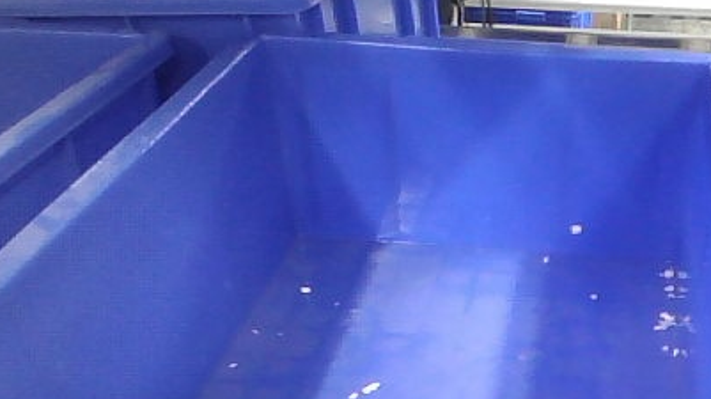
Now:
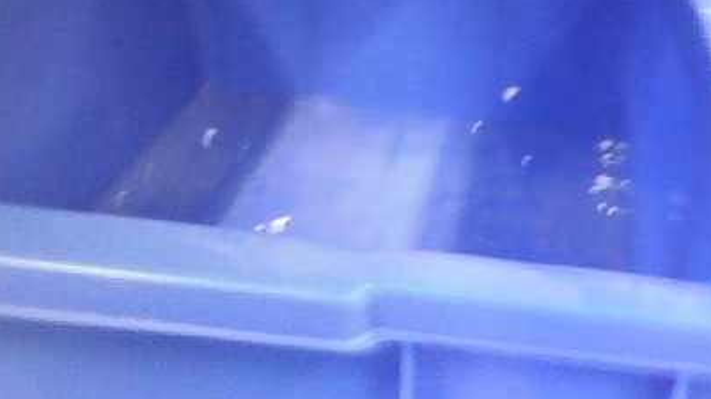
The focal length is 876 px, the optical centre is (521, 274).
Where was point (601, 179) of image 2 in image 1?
[664, 317]
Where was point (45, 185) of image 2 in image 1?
[171, 379]
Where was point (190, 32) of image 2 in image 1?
[284, 192]
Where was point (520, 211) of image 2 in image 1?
[589, 359]
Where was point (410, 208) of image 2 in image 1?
[488, 362]
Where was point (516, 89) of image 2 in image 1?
[581, 226]
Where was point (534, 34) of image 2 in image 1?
[596, 178]
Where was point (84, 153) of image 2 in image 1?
[201, 337]
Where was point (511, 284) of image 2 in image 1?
out of view
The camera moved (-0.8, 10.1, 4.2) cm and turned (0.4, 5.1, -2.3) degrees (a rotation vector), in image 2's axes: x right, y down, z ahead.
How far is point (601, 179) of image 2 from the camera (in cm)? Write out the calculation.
In image 1: (664, 317)
Lens distortion: small
With the camera's turn undone = (664, 317) rotated by (-0.4, -5.1, 2.3) degrees = (583, 327)
Shift in y = 327 - 179 = 148 px
Pixels from centre = 327 - 274 = 53 px
Depth = (focal length * move down - pixels from centre * move ahead) / shift = (876 * 10.1 - 53 * 4.2) / 148 = (8847.6 - 222.6) / 148 = 8625 / 148 = 58.3 cm
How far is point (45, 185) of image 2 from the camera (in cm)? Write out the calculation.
In image 1: (171, 379)
Lens distortion: small
With the camera's turn undone = (171, 379) rotated by (-0.4, -5.1, 2.3) degrees = (72, 373)
Shift in y = 373 - 185 = 188 px
Pixels from centre = 373 - 274 = 99 px
Depth = (focal length * move down - pixels from centre * move ahead) / shift = (876 * 10.1 - 99 * 4.2) / 188 = (8847.6 - 415.8) / 188 = 8431.8 / 188 = 44.8 cm
